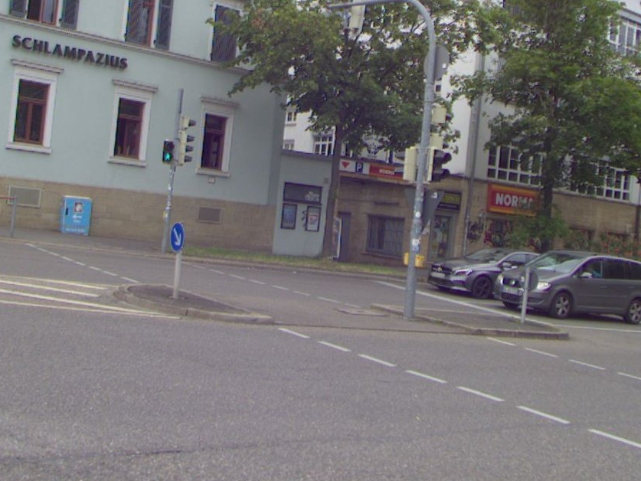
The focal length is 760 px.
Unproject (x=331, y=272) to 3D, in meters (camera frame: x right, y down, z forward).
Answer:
(0.32, 0.87, 21.86)

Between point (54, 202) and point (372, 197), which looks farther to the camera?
point (372, 197)

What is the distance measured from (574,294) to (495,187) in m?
15.5

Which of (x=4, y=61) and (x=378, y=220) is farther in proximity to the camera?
(x=378, y=220)

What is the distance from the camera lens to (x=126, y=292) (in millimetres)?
10748

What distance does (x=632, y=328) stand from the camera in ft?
62.1

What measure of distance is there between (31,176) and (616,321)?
1662cm

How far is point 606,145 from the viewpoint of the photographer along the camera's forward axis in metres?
32.1

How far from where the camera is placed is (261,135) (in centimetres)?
2626

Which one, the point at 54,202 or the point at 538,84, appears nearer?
the point at 54,202

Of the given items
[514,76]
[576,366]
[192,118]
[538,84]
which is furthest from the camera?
[538,84]

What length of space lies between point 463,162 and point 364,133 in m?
10.3

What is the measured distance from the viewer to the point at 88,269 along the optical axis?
14560 millimetres

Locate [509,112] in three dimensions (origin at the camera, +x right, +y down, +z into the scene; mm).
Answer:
(8427, -5487, 34019)

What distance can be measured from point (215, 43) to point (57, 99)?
5758 millimetres

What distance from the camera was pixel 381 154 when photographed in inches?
1166

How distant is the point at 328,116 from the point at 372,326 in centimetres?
1157

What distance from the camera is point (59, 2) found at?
21.7 meters

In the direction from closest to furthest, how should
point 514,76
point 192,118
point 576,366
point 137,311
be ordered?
point 137,311 < point 576,366 < point 192,118 < point 514,76

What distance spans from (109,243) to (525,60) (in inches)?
618

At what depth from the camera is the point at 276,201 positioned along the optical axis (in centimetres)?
2682

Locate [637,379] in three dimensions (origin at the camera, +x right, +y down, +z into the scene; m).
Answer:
(4.31, 1.81, 10.73)

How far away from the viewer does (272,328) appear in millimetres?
9955
